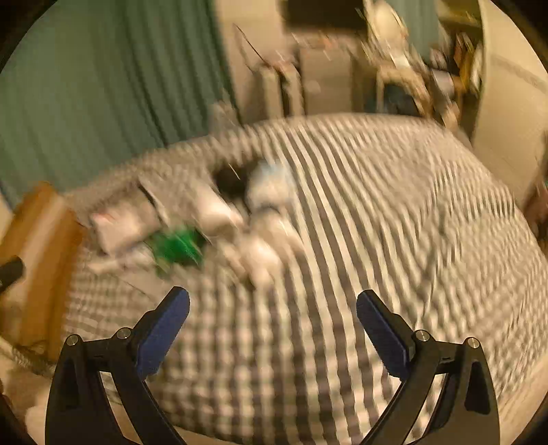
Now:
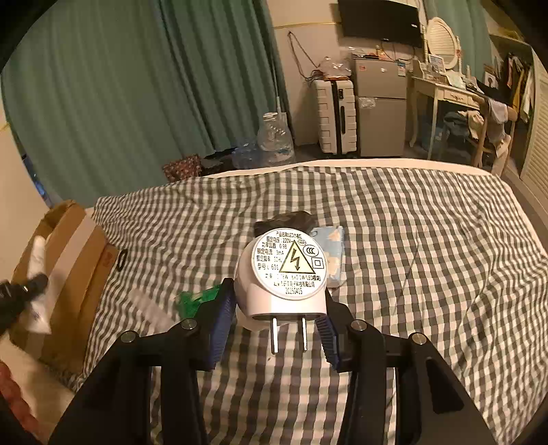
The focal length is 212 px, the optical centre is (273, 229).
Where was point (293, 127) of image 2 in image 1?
[241, 117]
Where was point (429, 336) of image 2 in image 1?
[393, 243]
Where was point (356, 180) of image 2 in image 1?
[301, 135]
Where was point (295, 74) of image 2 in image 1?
[241, 66]
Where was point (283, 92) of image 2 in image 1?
[230, 84]
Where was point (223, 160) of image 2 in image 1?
hidden
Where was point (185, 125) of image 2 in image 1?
[135, 125]
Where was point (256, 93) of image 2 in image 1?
[204, 87]
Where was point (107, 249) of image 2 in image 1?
[73, 229]
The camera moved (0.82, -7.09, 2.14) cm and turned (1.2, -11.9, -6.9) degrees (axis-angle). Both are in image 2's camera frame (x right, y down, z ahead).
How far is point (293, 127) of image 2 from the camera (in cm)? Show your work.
Match in image 1: (241, 117)
Lens distortion: too large to triangulate
Depth by eye ~ 172.5 cm
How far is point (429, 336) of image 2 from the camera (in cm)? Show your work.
Match in image 1: (393, 243)
Lens distortion: too large to triangulate
Depth by eye ~ 14.8 cm
